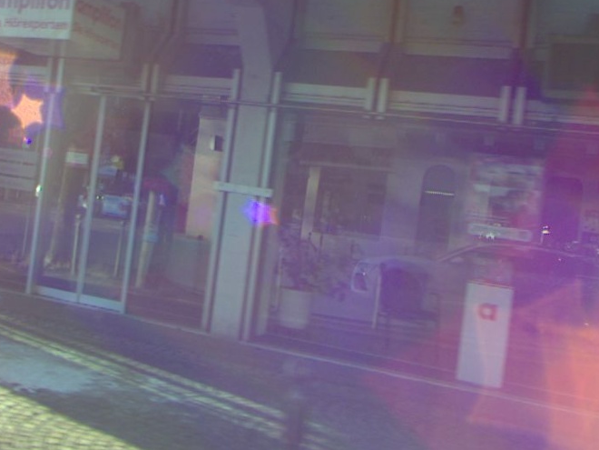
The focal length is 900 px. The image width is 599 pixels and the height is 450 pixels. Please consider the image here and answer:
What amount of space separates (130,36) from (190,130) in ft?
24.1

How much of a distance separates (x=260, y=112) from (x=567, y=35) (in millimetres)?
2803

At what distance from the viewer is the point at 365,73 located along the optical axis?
901 cm

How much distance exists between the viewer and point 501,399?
829 cm

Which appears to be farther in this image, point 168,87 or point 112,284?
point 112,284

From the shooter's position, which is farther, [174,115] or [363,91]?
[174,115]

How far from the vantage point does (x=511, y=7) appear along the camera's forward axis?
8.95 m

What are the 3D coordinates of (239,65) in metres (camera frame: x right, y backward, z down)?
(-0.64, -9.36, -1.60)

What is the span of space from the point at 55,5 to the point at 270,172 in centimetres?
259

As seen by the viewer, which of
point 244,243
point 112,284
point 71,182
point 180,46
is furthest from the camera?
point 71,182

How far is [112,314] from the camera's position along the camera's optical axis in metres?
9.45

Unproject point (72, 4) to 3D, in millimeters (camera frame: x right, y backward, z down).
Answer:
(-2065, -7924, -1945)

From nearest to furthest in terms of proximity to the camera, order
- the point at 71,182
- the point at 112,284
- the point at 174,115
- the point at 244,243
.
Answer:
the point at 244,243, the point at 112,284, the point at 71,182, the point at 174,115

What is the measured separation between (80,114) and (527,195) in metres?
8.12

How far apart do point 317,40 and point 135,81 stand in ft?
6.31

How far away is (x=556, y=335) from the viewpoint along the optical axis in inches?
582

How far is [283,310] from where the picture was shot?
32.3ft

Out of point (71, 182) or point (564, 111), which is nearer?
point (564, 111)

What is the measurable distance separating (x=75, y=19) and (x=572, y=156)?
27.9 feet

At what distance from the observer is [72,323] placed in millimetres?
8657

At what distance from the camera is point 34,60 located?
9922mm

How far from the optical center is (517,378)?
28.5 feet

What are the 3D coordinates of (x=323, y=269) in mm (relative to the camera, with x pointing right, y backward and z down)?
(223, -10052, 462)
